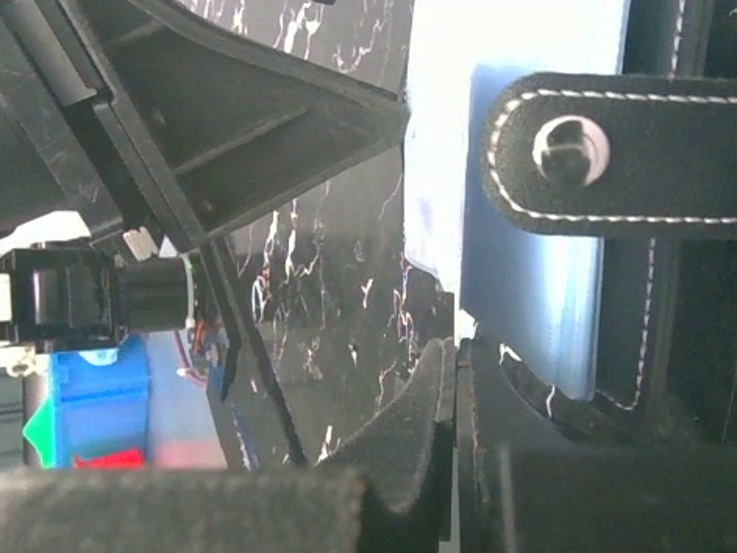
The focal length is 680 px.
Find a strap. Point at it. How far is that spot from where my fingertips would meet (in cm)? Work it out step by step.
Where the fingertips would meet: at (459, 350), depth ≈ 14.9 cm
Strap: at (625, 155), depth ≈ 10.2 cm
Forward = object depth - fingertip depth = 10.2 - 14.9 = -4.7 cm
Right of the fingertips ≈ 2.5 cm
Down from the fingertips ≈ -3.5 cm
Distance = sqrt(forward^2 + right^2 + down^2) = sqrt((-4.7)^2 + 2.5^2 + (-3.5)^2) = 6.4 cm
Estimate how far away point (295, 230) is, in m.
0.373
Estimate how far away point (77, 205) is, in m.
0.185
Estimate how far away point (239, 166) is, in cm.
20.6
